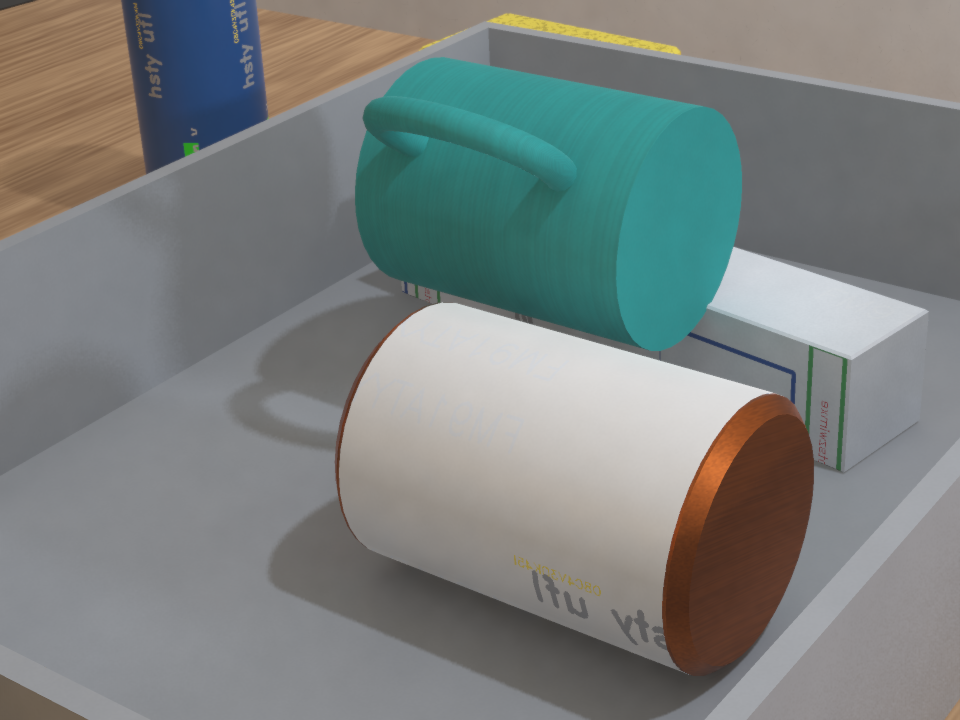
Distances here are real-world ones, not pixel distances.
the spot at column 777, row 703 distance from the spot at column 798, row 211 - 13.8 inches
shallower of the can at column 578, row 482 and the mug at column 561, row 218 - the can
the spot at column 798, row 211 z distance from camera - 25.8 inches
the mug at column 561, row 218 / the can at column 578, row 482 distance - 4.1 inches
closer: the spot at column 392, row 282 or the spot at column 646, row 595 - the spot at column 646, row 595
nearer of the spot at column 777, row 703 and the spot at column 799, row 486 - the spot at column 777, row 703
the spot at column 127, row 155 depth from viewpoint - 31.8 inches
line length the spot at column 392, row 282 to the spot at column 763, row 298 - 6.7 inches
